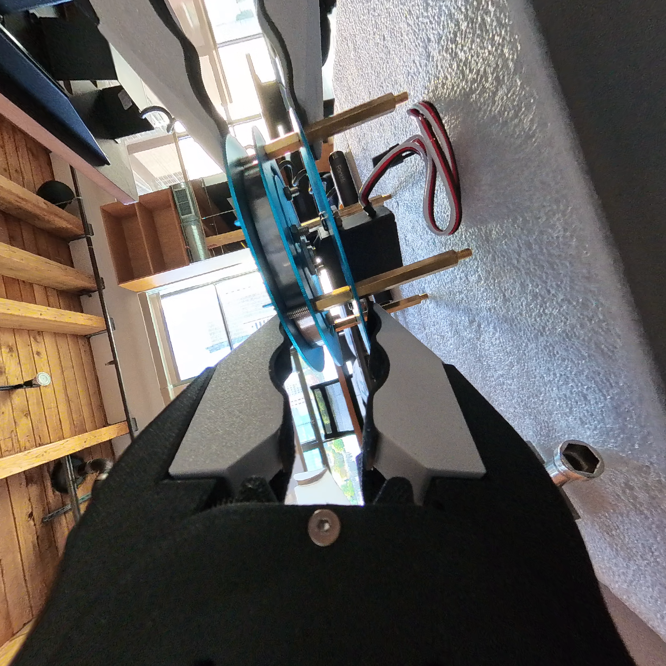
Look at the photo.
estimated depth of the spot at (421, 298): 16.7cm.
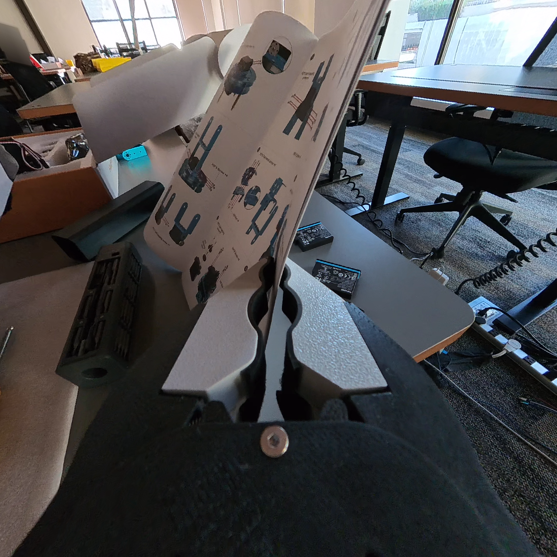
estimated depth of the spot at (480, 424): 76.2cm.
